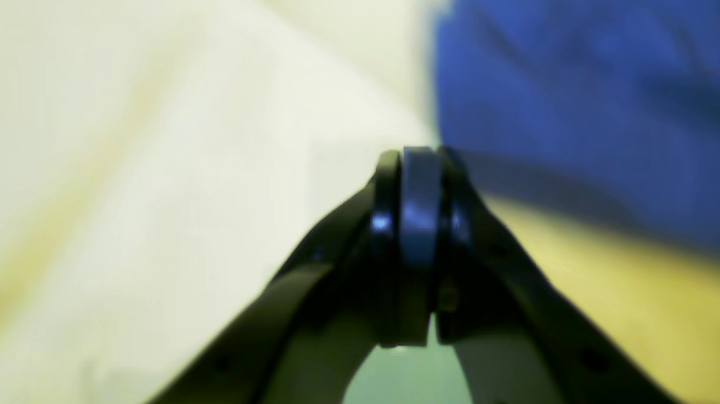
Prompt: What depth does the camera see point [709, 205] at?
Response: approx. 11.6 centimeters

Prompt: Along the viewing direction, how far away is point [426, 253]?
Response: approx. 9.5 centimeters

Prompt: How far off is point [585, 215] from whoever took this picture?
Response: approx. 12.5 centimeters

